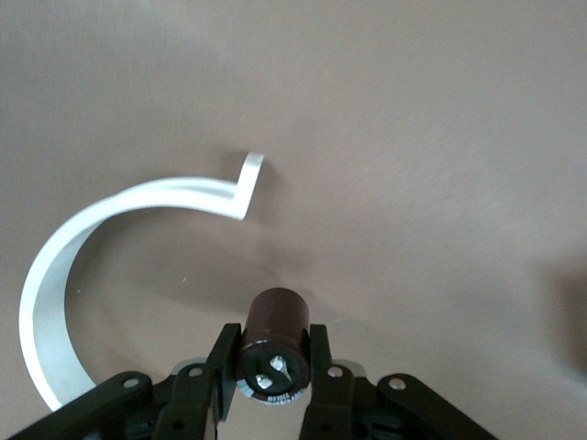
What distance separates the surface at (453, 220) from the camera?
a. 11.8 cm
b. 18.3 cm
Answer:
b. 18.3 cm
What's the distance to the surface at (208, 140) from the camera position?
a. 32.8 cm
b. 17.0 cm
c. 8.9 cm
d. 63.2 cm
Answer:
b. 17.0 cm
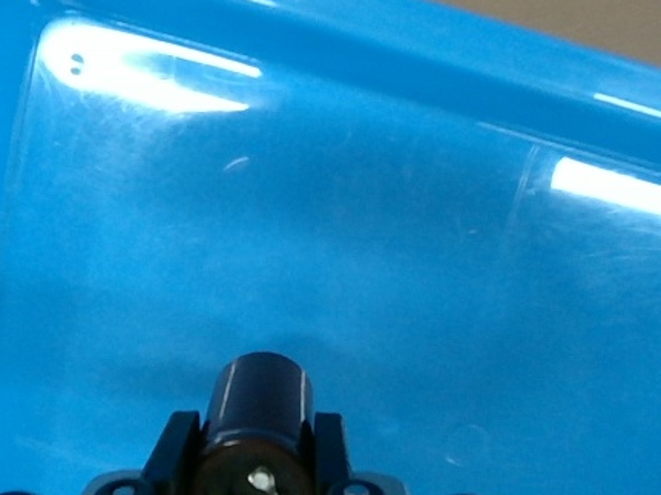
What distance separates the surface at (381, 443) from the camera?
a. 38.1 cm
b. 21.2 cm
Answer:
b. 21.2 cm
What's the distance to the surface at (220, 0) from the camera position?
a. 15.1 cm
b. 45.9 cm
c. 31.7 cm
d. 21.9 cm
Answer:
a. 15.1 cm
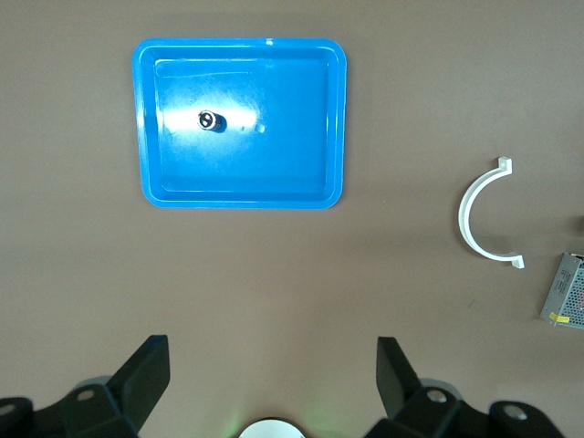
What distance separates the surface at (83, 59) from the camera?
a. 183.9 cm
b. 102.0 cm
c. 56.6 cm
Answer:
c. 56.6 cm
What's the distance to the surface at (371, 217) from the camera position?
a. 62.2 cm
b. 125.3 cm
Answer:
a. 62.2 cm
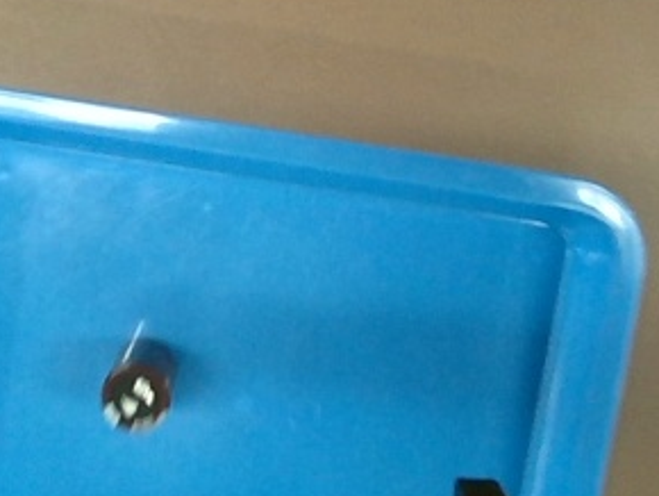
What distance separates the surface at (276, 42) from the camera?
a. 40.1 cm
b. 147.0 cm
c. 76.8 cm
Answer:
a. 40.1 cm
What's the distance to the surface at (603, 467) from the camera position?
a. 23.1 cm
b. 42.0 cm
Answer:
b. 42.0 cm
